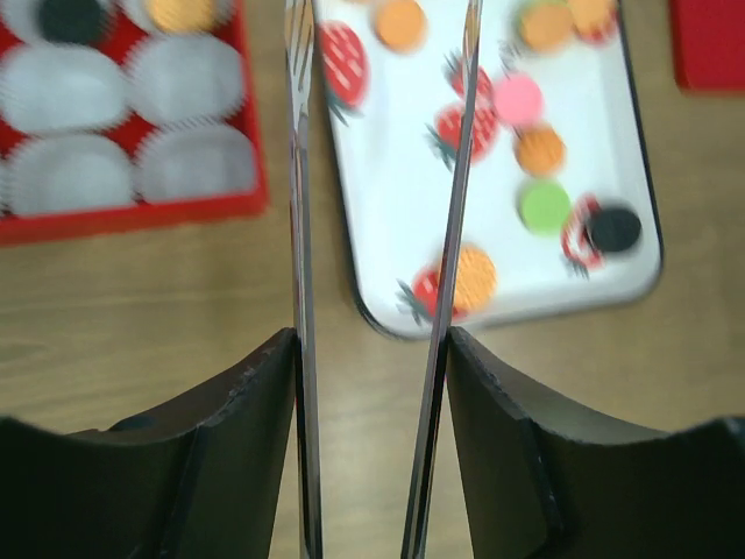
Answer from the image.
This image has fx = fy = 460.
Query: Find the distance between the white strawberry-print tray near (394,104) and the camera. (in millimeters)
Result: Approximately 363 mm.
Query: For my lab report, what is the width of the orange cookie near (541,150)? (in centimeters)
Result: Approximately 4.2 cm.
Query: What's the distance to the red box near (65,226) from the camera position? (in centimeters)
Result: The camera is 28.7 cm from the red box near (65,226).
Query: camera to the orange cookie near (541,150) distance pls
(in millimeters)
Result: Its depth is about 378 mm.
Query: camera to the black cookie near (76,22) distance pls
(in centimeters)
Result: Somewhere near 31.5 cm.
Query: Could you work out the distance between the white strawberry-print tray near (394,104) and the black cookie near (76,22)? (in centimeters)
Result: My estimate is 23.2 cm.
